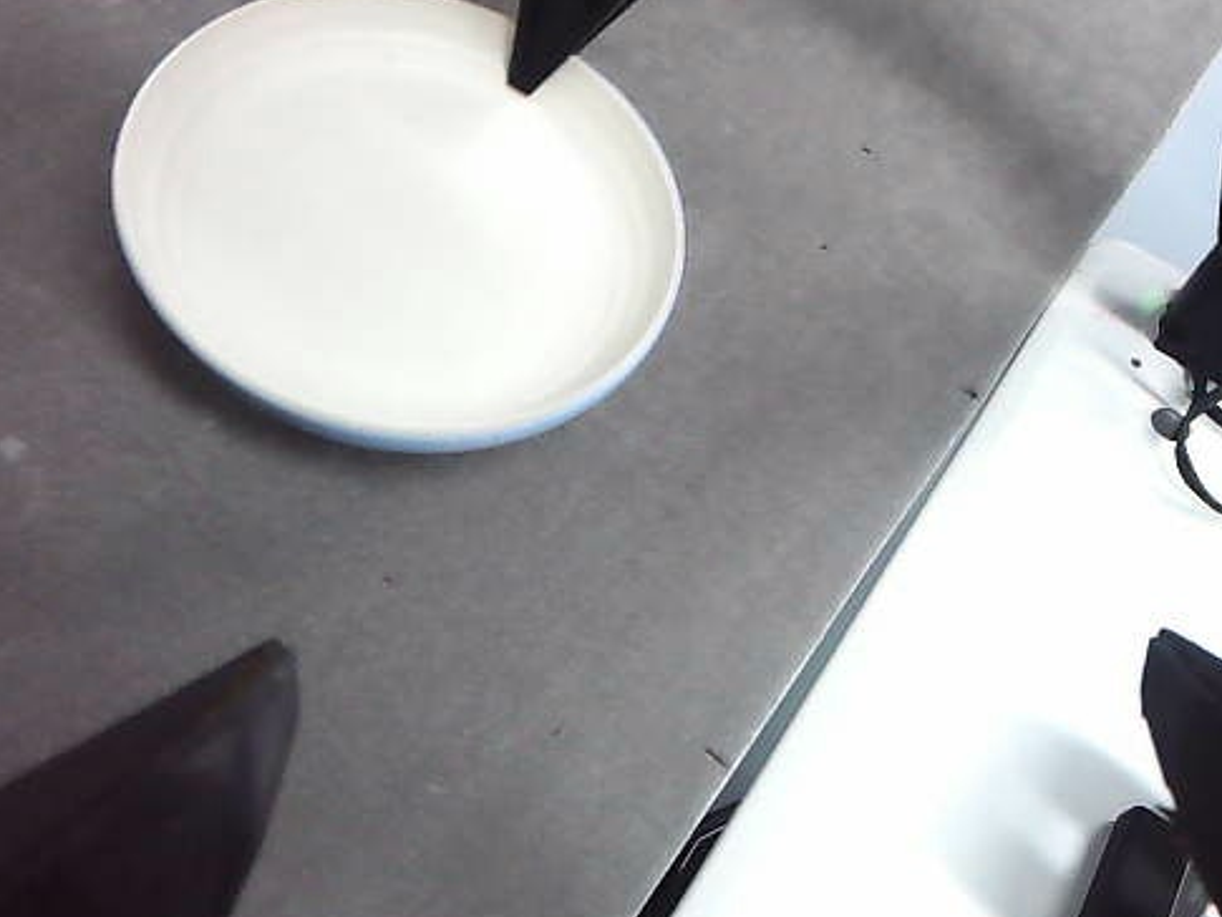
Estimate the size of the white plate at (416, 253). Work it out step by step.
Real size ≈ 22.8 cm
Edge pixels: (150, 78), (641, 355)
Apparent size = √((641 − 150)² + (355 − 78)²) = 564 px
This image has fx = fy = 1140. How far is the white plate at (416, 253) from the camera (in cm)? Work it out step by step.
Distance from the camera = focal length × real size / apparent size = 1140 × 22.8 / 564 = 46.1 cm
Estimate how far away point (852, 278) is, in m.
0.575
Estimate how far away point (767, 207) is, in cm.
58.9
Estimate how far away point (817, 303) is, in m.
0.561
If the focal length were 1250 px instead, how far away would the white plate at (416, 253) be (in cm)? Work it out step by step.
Distance from the camera = focal length × real size / apparent size = 1250 × 22.8 / 564 = 50.5 cm
